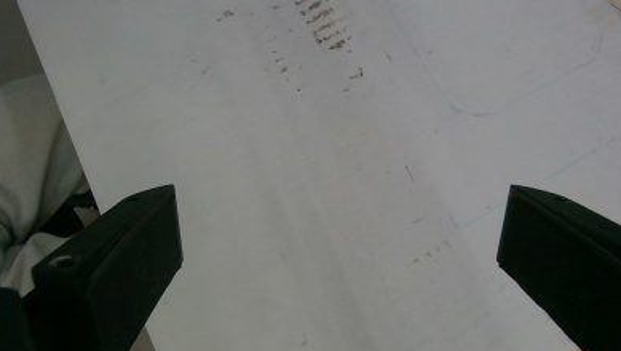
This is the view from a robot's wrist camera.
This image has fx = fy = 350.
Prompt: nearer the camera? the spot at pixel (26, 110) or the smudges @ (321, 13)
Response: the smudges @ (321, 13)

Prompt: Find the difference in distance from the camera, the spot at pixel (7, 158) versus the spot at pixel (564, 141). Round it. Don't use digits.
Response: nine centimetres

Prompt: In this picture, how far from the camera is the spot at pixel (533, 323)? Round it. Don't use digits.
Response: twenty-seven centimetres

